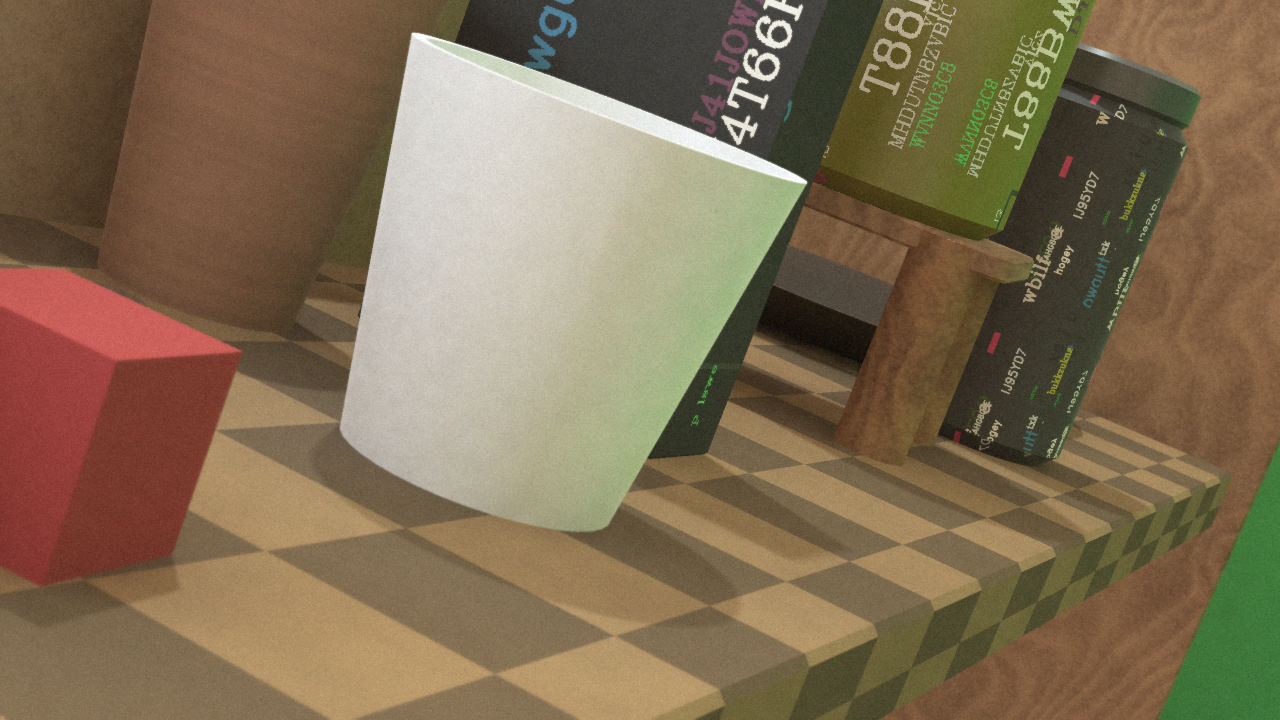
Which is farther out, the point at (x=826, y=243) or the jar located at (x=1075, y=253)?
Answer: point at (x=826, y=243)
How far off is the point at (x=436, y=478) from whoever took this picture? In centimetres, please. Leave out the unit.
Answer: 40
Distance from camera: which is greater, the point at (x=423, y=664) or the cup located at (x=543, y=285)?
Answer: cup located at (x=543, y=285)
distance camera the point at (x=716, y=657)
In centimetres, please. Leave out the unit.
Answer: 36
When you look at this picture and think about how far things are from the camera, which would you say is nearer, the point at (x=852, y=234) or the point at (x=43, y=562)?
Answer: point at (x=43, y=562)
Give the depth of the point at (x=1205, y=659) relative to the camera. In centimetres, please. Leave out the unit.
Answer: 372
